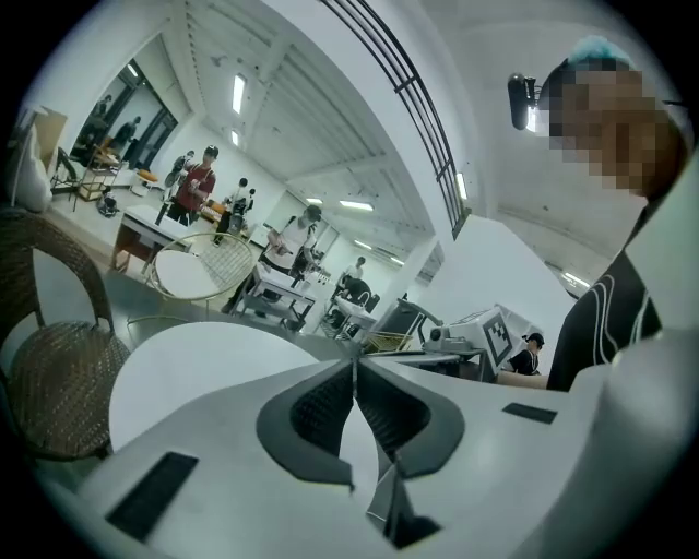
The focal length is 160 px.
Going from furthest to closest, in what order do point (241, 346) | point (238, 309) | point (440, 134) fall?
point (440, 134) → point (238, 309) → point (241, 346)

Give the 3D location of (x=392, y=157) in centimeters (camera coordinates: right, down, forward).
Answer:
(45.5, -140.0, 164.0)

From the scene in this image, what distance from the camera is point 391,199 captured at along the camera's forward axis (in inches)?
117.70

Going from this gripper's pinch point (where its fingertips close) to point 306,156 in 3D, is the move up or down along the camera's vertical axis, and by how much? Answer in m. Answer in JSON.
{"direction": "up", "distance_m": 2.776}

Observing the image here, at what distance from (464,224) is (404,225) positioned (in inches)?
54.60

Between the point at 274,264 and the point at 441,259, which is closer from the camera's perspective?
the point at 274,264

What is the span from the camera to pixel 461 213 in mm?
3313

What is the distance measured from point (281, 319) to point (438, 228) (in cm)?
286.4

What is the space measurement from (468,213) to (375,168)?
9.038 ft

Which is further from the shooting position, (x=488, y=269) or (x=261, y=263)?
(x=488, y=269)

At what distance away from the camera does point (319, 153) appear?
276.8 cm

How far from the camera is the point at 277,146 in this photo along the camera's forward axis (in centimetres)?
319.9

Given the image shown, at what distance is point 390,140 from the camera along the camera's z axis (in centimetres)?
140.4

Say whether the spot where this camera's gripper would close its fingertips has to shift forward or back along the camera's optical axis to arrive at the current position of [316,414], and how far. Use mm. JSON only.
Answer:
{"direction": "back", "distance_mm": 39}

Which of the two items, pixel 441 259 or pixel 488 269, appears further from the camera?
pixel 441 259

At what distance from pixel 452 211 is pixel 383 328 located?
9.322 ft

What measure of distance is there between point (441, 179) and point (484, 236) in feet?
4.949

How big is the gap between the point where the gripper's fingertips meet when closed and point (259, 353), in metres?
0.383

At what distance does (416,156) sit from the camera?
1.666m

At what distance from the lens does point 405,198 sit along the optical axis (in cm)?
266.5

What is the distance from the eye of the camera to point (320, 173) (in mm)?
3239

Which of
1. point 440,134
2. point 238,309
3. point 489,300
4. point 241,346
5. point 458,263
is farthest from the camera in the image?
point 458,263

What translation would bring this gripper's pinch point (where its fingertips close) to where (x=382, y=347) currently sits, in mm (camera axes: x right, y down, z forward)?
(315, 716, 1607)

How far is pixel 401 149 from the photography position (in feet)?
4.971

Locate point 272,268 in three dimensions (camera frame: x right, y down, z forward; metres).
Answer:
(-0.992, -0.123, 1.901)

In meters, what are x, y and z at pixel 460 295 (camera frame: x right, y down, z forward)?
(1.987, 0.324, 2.747)

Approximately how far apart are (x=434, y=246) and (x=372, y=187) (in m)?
1.615
